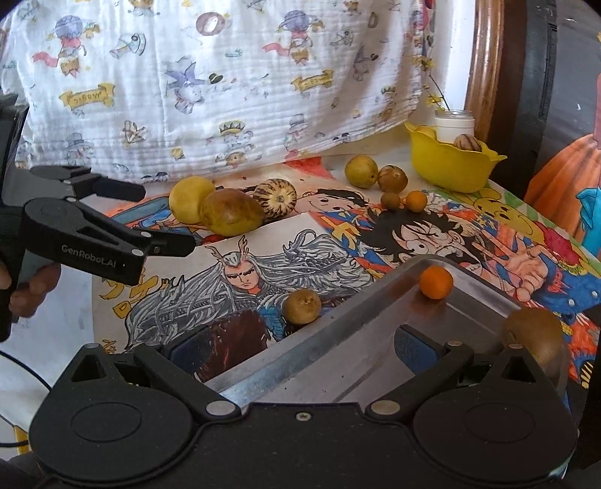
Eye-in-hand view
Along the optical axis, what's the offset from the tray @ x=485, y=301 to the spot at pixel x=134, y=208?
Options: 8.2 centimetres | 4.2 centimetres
8.2 centimetres
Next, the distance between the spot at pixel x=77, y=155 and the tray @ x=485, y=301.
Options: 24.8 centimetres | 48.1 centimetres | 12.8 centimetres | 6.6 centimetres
48.1 centimetres
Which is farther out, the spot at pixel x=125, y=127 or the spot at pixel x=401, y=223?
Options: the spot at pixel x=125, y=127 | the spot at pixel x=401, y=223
the spot at pixel x=401, y=223
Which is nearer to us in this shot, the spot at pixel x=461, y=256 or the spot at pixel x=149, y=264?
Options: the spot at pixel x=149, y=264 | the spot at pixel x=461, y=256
the spot at pixel x=149, y=264
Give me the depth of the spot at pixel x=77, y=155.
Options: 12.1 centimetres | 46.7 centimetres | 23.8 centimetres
23.8 centimetres
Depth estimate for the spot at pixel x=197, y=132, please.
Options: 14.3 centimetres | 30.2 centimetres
30.2 centimetres
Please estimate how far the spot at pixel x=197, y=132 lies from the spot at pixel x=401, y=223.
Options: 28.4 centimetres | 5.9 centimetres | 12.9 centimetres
28.4 centimetres
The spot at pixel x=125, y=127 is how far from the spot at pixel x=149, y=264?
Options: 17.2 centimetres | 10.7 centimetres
17.2 centimetres
